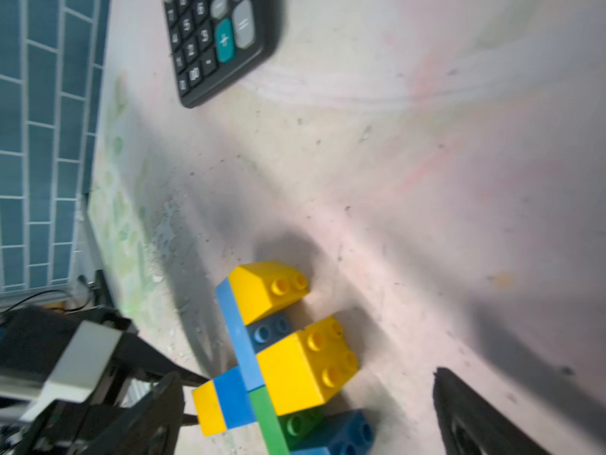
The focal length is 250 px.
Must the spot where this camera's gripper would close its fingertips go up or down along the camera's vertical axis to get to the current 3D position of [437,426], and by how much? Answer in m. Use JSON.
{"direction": "down", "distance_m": 0.031}

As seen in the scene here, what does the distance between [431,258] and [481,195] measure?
3.1 cm

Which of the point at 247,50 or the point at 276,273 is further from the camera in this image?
the point at 247,50

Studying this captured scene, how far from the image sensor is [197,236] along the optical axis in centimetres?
25.0

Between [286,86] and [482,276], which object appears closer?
[482,276]

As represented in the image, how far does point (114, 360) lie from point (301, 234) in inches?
6.08

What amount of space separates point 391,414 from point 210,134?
235 millimetres

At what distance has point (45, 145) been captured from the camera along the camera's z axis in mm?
508

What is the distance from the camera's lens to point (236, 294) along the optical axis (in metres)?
0.151

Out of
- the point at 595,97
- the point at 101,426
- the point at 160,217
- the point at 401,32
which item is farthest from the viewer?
the point at 160,217

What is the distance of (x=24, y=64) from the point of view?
1.405 ft

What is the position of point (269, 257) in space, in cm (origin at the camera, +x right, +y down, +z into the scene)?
(-2.5, 2.0, 18.5)

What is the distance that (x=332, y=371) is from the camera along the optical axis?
0.399ft

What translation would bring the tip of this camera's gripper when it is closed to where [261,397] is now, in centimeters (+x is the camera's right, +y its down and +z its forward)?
(-2.3, 3.4, 4.5)

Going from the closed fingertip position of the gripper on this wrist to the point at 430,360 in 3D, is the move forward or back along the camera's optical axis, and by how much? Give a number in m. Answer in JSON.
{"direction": "forward", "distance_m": 0.023}

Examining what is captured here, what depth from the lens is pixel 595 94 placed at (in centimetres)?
8.5

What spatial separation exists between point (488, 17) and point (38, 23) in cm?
62.3

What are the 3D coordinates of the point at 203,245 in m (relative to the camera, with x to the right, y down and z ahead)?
(-0.096, 0.016, 0.244)

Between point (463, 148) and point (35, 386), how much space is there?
0.848 feet

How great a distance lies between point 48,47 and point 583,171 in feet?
2.217

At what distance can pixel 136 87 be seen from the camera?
0.345 m

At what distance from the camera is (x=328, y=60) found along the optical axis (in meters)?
0.151

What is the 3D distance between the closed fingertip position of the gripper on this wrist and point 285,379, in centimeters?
3.8

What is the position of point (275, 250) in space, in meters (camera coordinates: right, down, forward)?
(-0.019, 0.016, 0.180)

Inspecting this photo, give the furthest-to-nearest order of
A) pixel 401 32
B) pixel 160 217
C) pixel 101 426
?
pixel 160 217 → pixel 101 426 → pixel 401 32

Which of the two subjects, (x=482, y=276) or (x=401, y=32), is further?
(x=401, y=32)

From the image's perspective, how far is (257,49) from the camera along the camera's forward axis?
0.562 ft
